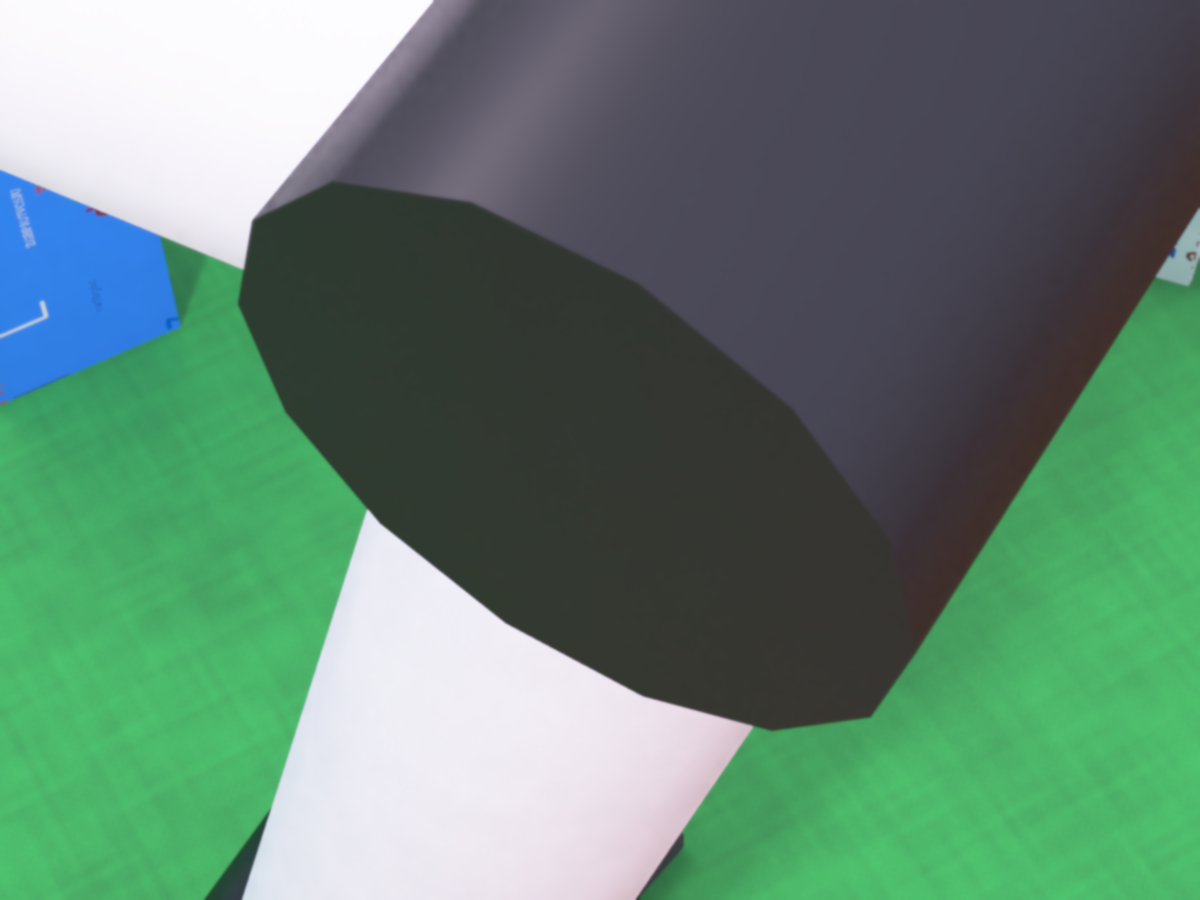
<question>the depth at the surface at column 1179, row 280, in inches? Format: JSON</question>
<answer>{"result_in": 43.5}</answer>
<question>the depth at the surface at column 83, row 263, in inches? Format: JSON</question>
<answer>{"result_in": 41.5}</answer>
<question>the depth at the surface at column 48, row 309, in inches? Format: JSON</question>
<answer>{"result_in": 41.9}</answer>
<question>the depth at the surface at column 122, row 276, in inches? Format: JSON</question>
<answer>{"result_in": 42.1}</answer>
